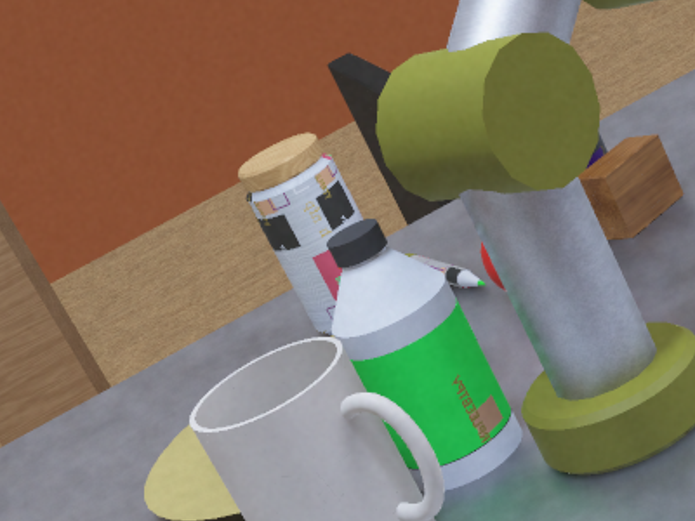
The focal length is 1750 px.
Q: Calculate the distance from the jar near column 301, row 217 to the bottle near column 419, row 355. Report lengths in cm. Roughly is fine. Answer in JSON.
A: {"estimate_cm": 32}
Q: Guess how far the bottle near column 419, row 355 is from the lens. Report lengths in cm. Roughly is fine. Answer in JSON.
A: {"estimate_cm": 92}
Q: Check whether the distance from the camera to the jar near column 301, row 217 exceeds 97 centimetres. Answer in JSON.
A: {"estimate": true}
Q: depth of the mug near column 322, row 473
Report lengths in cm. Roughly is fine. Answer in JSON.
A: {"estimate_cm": 86}
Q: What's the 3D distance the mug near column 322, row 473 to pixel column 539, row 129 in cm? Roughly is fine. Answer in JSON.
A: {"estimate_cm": 20}
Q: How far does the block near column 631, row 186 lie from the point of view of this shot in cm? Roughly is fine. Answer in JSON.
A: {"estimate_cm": 116}
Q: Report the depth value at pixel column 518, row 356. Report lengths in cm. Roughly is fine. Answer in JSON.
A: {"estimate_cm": 107}
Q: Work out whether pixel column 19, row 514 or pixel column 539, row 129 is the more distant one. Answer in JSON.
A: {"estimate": "pixel column 19, row 514"}
